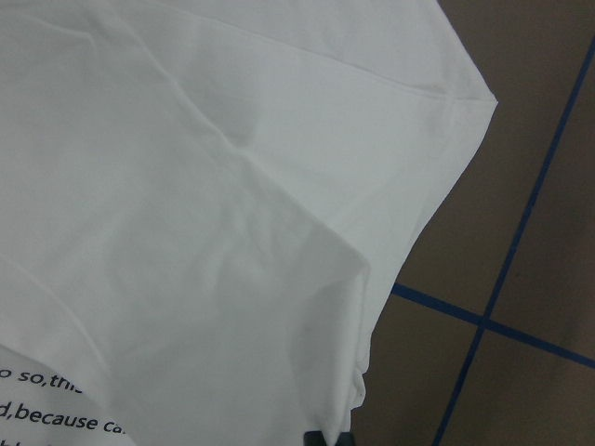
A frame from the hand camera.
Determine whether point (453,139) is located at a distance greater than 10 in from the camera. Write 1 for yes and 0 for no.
1
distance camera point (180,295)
10.5 in from the camera.
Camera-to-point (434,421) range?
Around 16.4 in.
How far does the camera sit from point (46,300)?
The camera is 9.7 in from point (46,300).
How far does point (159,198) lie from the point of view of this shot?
I'd say 10.3 in.
